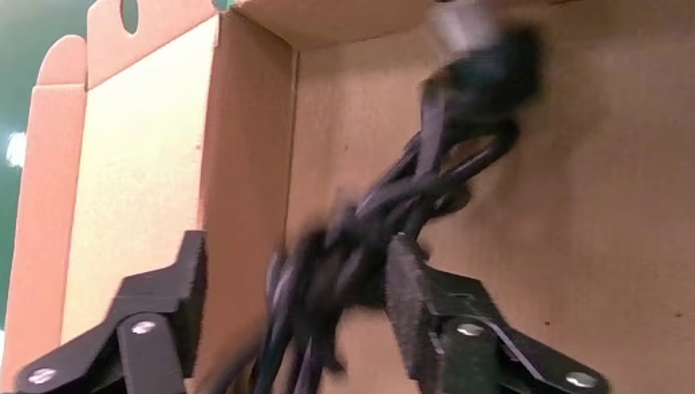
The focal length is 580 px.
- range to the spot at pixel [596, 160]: 9 inches.
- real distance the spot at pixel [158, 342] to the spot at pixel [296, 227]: 7 inches.
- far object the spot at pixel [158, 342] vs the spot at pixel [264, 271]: The spot at pixel [264, 271].
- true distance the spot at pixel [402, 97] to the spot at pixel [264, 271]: 4 inches.
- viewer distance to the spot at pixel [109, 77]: 13 inches.
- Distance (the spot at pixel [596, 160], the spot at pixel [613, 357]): 3 inches.
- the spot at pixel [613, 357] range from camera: 8 inches.
